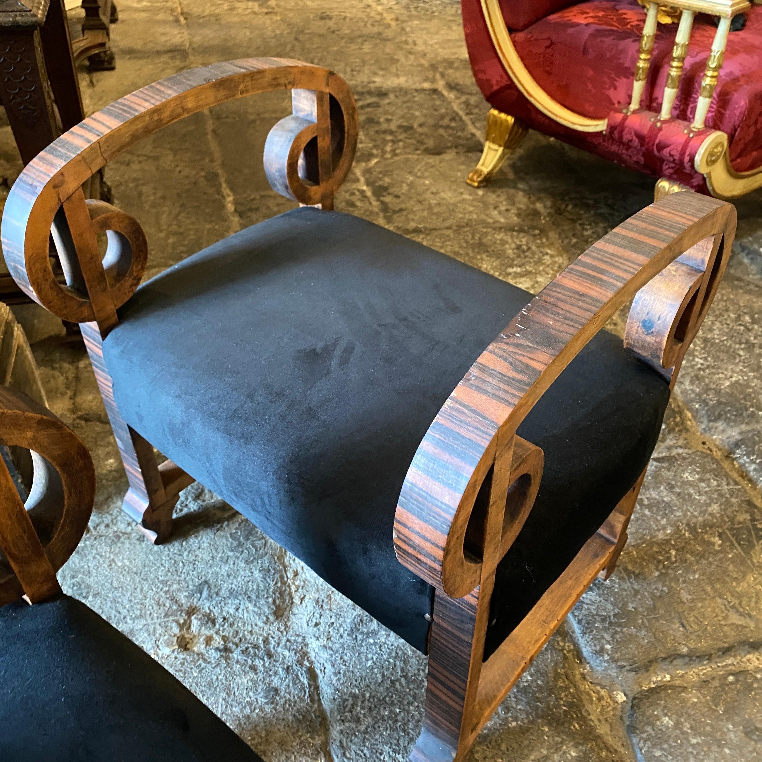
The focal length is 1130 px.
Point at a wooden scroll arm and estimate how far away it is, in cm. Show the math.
Pixel: (531, 372)
Edges: (397, 554), (696, 195)
Apparent size = √((696 − 397)² + (554 − 195)²) = 467 px
Physical size ≈ 37.8 cm
Distance from the camera = focal length × physical size ÷ apparent size = 1130 × 37.8 ÷ 467 = 91.5 cm
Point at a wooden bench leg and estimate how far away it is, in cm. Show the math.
Pixel: (138, 457)
Edges: (83, 323), (168, 536)
Apparent size = √((168 − 83)² + (536 − 323)²) = 229 px
Physical size ≈ 28.9 cm
Distance from the camera = focal length × physical size ÷ apparent size = 1130 × 28.9 ÷ 229 = 142.6 cm
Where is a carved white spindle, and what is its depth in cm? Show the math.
Pixel: (711, 74)
Edges: (696, 130), (728, 16)
Apparent size = √((728 − 696)² + (130 − 16)²) = 118 px
Physical size ≈ 18.6 cm
Distance from the camera = focal length × physical size ÷ apparent size = 1130 × 18.6 ÷ 118 = 178.1 cm
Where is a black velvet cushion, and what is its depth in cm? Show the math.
Pixel: (351, 391)
Edges: (107, 338), (648, 455)
Apparent size = √((648 − 107)² + (455 − 338)²) = 554 px
Physical size ≈ 56.1 cm
Distance from the camera = focal length × physical size ÷ apparent size = 1130 × 56.1 ÷ 554 = 114.4 cm
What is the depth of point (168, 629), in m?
1.382
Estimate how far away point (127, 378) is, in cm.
119.4
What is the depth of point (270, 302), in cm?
122.8
